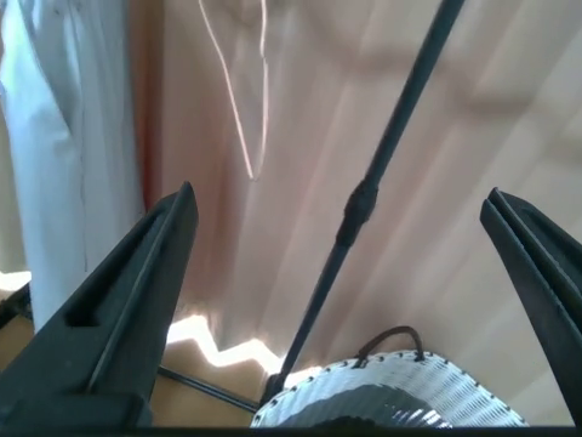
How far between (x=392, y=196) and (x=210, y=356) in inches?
27.12

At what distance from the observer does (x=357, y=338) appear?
906 mm

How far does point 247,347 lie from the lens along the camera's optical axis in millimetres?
1037

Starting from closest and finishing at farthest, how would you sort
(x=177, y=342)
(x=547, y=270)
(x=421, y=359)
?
(x=547, y=270) → (x=421, y=359) → (x=177, y=342)

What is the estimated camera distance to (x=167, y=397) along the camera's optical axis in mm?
964

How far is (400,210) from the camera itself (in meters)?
0.666

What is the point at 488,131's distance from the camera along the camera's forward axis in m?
0.560

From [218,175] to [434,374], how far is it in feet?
1.827

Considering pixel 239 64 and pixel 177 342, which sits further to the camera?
pixel 177 342

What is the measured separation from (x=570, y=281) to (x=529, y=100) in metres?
0.507

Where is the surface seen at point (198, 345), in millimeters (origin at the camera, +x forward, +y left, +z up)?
(1061, 246, -340)

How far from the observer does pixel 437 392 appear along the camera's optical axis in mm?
756

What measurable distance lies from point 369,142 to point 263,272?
1.228ft

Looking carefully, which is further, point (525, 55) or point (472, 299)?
point (472, 299)

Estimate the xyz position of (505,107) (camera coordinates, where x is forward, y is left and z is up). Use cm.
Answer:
(53.4, -30.2, 15.6)

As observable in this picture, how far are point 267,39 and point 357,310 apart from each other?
0.563m

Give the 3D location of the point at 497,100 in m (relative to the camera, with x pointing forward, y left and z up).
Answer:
(0.529, -0.289, 0.165)

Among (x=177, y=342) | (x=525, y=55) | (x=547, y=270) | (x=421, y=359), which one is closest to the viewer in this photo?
(x=547, y=270)

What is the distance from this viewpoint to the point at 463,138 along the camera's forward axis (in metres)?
0.571

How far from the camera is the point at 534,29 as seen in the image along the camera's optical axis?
466 millimetres

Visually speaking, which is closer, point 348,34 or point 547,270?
point 547,270

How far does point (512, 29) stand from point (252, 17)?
33.5cm

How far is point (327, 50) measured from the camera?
0.536 m
